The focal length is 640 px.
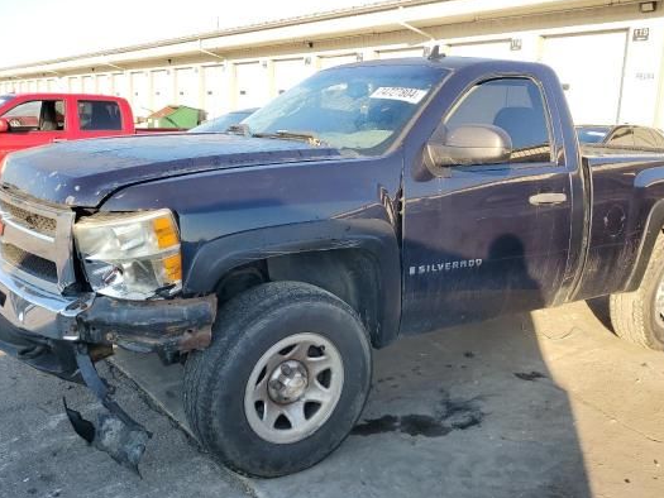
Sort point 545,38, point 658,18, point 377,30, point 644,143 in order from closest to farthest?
1. point 644,143
2. point 658,18
3. point 545,38
4. point 377,30

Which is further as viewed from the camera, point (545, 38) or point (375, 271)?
point (545, 38)

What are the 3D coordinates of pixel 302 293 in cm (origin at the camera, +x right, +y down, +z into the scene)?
(-13, 20, 287)

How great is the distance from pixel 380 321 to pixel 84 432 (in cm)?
143

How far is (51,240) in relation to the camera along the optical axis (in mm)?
2745

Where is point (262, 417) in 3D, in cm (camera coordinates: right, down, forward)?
(-31, 76, 291)

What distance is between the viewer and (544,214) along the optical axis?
3633 mm

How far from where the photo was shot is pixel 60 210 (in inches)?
106

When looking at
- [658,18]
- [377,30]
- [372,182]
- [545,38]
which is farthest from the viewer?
[377,30]

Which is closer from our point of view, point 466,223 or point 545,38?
point 466,223

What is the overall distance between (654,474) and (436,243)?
1.54 metres

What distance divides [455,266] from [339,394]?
35.8 inches

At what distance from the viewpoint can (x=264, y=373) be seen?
2.86 meters

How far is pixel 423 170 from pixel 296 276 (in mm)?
822

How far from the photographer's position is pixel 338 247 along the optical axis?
2.91m

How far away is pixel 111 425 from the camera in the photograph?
2593 millimetres

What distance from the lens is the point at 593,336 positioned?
198 inches

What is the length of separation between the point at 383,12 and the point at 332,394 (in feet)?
55.4

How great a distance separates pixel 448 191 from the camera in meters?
3.21

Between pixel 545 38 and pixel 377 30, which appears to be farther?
pixel 377 30

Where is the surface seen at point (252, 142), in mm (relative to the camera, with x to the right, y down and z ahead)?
(-421, -568, 3397)

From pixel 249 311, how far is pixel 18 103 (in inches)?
357

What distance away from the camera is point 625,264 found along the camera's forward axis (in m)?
4.23
